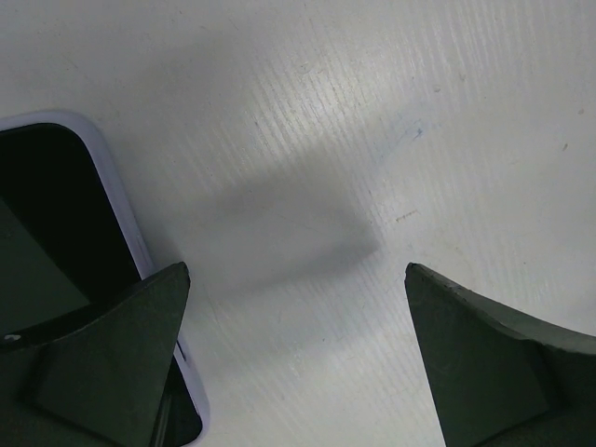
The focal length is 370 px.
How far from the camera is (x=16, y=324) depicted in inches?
5.27

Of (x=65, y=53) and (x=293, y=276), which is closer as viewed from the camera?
(x=65, y=53)

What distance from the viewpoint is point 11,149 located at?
119 mm

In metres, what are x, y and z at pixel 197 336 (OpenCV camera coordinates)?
(-0.045, 0.047, 0.161)

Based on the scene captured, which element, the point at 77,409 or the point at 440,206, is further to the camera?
the point at 440,206

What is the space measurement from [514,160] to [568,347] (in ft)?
0.420

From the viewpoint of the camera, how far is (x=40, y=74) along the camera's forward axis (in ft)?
0.391

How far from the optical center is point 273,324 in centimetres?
16.8

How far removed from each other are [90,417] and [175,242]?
0.246 feet

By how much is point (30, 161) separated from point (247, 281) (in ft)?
0.294

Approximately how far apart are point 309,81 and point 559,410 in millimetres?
123

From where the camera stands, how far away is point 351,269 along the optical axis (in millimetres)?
168

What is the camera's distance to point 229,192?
0.145 m

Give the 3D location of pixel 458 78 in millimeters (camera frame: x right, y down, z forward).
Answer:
(66, -62, 150)

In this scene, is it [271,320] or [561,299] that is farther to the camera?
[561,299]

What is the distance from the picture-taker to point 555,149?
171mm

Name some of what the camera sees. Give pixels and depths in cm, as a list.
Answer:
- phone [56, 223]: 12.9 cm

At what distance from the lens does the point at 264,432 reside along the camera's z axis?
187 millimetres
